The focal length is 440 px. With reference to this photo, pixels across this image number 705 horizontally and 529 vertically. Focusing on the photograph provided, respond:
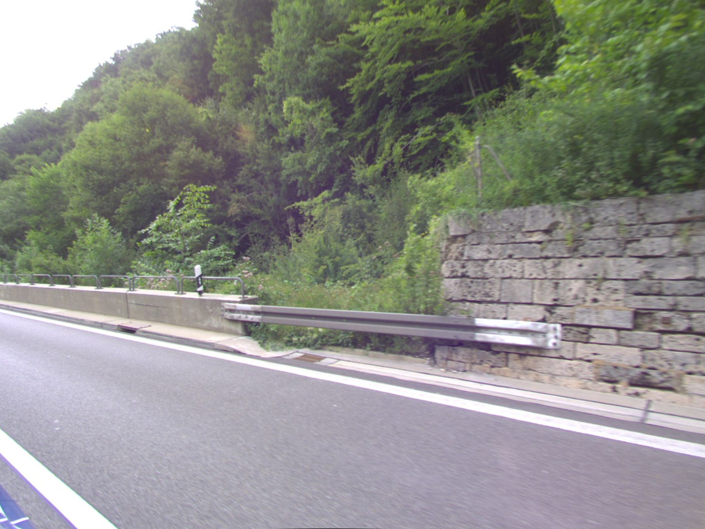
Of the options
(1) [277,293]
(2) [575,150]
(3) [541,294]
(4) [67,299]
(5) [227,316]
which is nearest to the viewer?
(3) [541,294]

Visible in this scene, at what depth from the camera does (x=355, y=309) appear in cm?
750

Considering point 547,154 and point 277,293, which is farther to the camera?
point 277,293

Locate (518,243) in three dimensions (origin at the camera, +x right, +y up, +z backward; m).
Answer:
(2.27, 0.29, -6.14)

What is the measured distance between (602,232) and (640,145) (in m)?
1.09

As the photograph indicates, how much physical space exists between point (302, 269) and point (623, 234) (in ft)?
27.9

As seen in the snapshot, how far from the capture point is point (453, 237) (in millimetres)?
7011

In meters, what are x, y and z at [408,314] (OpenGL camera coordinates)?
(0.93, -0.81, -7.41)

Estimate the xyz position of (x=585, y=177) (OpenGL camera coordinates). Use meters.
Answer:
(3.10, 1.12, -5.99)

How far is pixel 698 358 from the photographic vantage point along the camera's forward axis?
4.63m

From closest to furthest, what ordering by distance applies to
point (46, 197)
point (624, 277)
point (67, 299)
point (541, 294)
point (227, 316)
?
point (624, 277)
point (541, 294)
point (227, 316)
point (67, 299)
point (46, 197)

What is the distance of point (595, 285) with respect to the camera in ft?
17.6

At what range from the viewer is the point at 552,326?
556cm

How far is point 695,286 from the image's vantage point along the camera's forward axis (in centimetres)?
483

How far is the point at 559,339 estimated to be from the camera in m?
5.42

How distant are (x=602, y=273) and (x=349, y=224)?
1102 centimetres

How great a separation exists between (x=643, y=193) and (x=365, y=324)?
397 centimetres

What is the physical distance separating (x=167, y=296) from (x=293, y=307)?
10.9ft

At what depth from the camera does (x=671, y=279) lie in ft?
16.3

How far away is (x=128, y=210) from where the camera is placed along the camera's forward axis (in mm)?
24827

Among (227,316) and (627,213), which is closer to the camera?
(627,213)

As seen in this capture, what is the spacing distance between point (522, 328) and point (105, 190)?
2753 cm

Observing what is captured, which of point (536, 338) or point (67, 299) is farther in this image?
point (67, 299)
